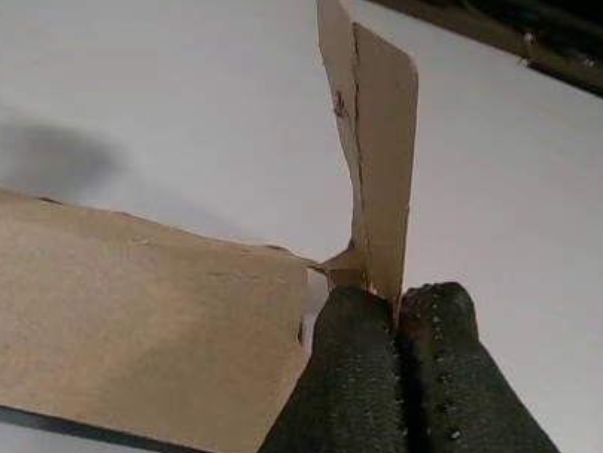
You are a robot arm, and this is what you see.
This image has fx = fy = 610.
how far is pixel x=486, y=415 from pixel x=107, y=280 in real life
Measure in cm.
=> A string stretched from pixel x=107, y=280 to pixel x=486, y=415 would measure 10.1 cm.
Pixel x=107, y=392 is it farther from camera than pixel x=107, y=280? Write 1 for yes and 0 for no.
=> 0
What's the distance from my viewpoint to pixel x=486, y=415? Measure in cm.
=> Pixel x=486, y=415 is at a depth of 6.0 cm.
Tell me how far into the scene pixel x=137, y=401 sits, measured from the camera. Measure in cm.
=> The depth of pixel x=137, y=401 is 11.7 cm.
Checking: how far is pixel x=67, y=322 from my camera right now? Measure in cm.
=> The picture puts pixel x=67, y=322 at a depth of 12.9 cm.
How far into the scene is pixel x=292, y=318, counting from the camera? Measure in cm.
=> Measured from the camera, pixel x=292, y=318 is 14.2 cm away.
Give the depth of pixel x=113, y=292 relative to the camera. Measure in cm.
=> Pixel x=113, y=292 appears at a camera distance of 13.7 cm.
